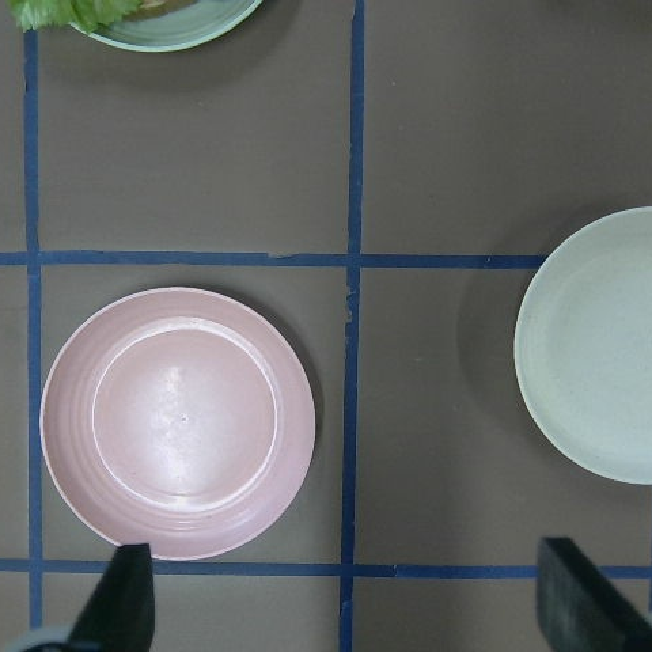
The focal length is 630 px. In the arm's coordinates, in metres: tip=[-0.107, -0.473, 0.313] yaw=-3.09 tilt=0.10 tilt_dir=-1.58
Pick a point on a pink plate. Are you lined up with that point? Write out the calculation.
Pink plate: pixel (178, 423)
Going straight down, the gripper lands at: (309, 398)
Error right in the picture ≈ -0.102 m
Error up in the picture ≈ -0.018 m
Picture right, in the arm's axes = (cos(yaw), sin(yaw)) = (cos(-3.09), sin(-3.09)) = (-0.999, -0.052)
Picture up, in the arm's axes = (-sin(yaw), cos(yaw)) = (0.052, -0.999)
Move = error right × picture right + error up × picture up = -0.102 × (-0.999, -0.052) + (-0.018) × (0.052, -0.999) = (0.101, 0.023) m
New position = tip + move = (-0.107, -0.473) + (0.101, 0.023) = (-0.006, -0.450) m
Length of the move = √(0.101² + 0.023²) = 0.104 m
Lined up (within 0.02 m)? 0.104 ≥ 0.02, so no
